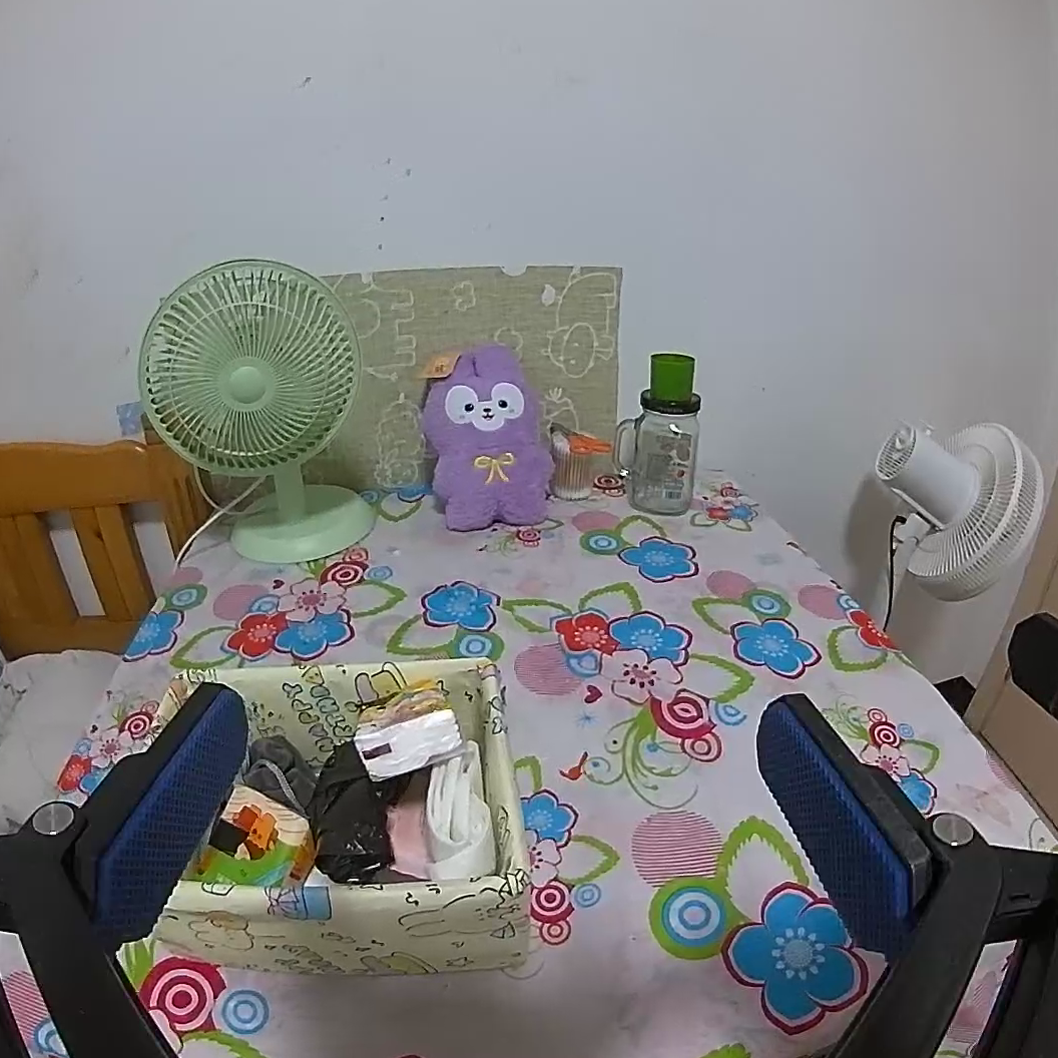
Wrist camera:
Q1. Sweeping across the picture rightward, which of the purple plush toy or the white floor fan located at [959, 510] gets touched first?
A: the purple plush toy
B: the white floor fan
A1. A: the purple plush toy

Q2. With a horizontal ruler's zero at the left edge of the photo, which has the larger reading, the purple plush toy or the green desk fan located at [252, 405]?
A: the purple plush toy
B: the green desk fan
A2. A: the purple plush toy

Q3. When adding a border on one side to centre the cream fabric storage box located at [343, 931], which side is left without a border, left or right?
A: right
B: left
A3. A: right

